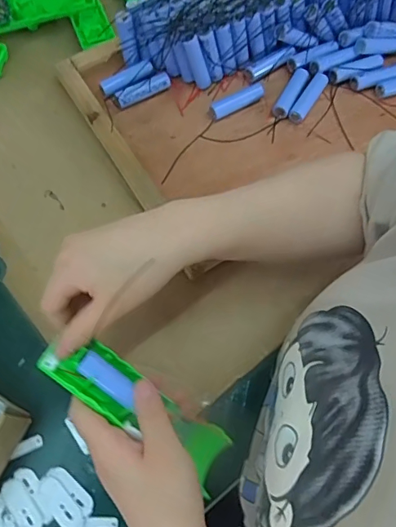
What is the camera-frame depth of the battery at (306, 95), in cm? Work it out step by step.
Edge pixels: (325, 74), (292, 122)
Physical size across the line of sight ≈ 6.9 cm
Size in pixels = √((325 − 292)² + (122 − 74)²) = 58 px
Focal length ≈ 460 px
Distance from the camera = focal length × physical size ÷ size in pixels = 460 × 6.9 ÷ 58 = 54.7 cm
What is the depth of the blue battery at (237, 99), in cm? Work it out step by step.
Edge pixels: (210, 114), (264, 89)
Physical size across the line of sight ≈ 6.9 cm
Size in pixels = √((264 − 210)² + (114 − 89)²) = 60 px
Distance from the camera = focal length × physical size ÷ size in pixels = 460 × 6.9 ÷ 60 = 52.9 cm
